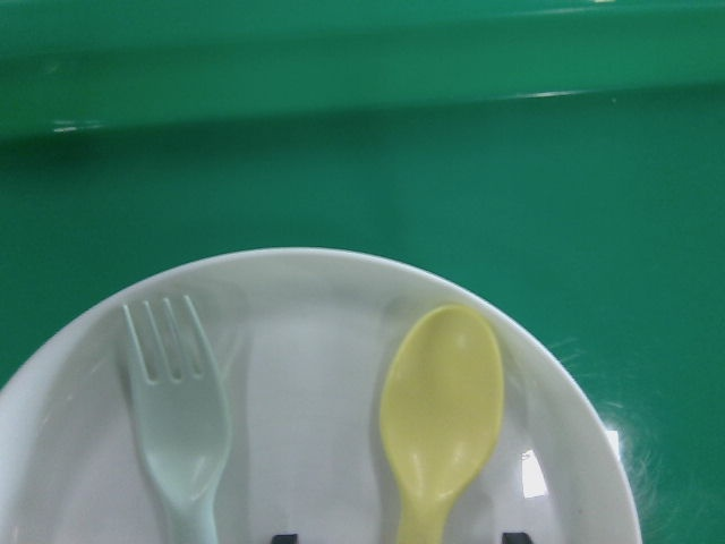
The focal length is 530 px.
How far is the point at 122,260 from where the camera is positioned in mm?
155

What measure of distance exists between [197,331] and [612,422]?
12.8 centimetres

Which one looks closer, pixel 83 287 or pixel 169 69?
pixel 169 69

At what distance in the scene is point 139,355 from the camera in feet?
0.467

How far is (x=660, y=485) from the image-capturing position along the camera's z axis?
0.539 ft

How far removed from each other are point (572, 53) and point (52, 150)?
150mm

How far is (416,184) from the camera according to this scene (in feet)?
0.522

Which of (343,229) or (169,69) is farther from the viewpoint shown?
(343,229)

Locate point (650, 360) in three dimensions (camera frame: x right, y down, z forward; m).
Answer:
(0.090, 0.027, 0.164)

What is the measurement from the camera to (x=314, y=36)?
12.8cm

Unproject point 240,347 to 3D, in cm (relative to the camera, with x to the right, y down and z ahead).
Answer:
(-3.5, 2.1, 15.1)

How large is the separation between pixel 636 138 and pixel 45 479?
0.656ft

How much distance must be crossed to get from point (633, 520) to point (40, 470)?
6.41 inches

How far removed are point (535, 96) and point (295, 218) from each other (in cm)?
8.2

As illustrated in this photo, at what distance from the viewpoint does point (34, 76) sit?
13.0 cm

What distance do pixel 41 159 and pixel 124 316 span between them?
2.23 inches

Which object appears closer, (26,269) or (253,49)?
(253,49)

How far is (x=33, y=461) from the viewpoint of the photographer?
0.144 m

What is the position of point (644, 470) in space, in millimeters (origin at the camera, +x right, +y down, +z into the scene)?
(88, 62, 164)

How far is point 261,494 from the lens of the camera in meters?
0.152

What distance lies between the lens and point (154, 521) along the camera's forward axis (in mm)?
149
